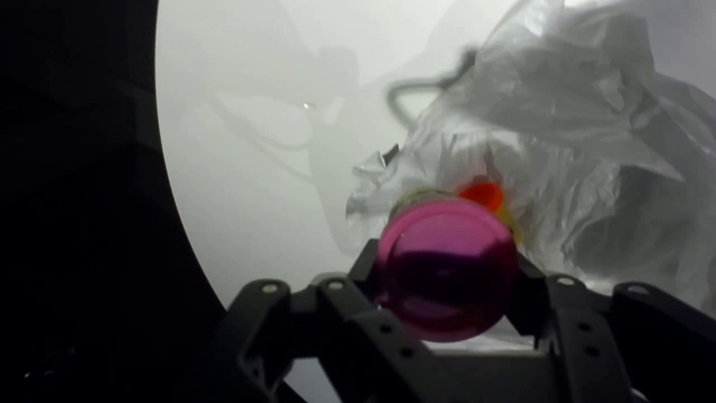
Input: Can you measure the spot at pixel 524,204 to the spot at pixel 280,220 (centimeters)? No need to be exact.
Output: 27
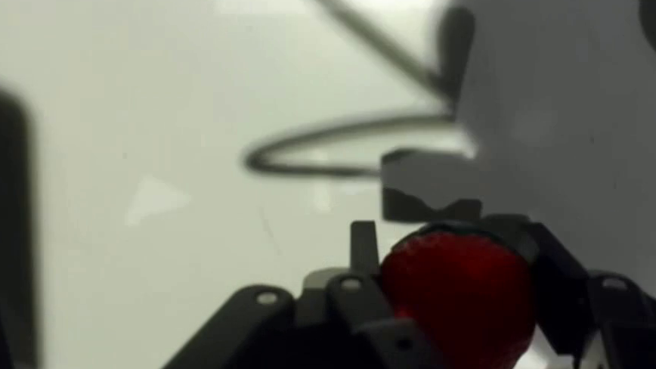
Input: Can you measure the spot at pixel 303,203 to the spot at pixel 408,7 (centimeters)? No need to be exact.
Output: 9
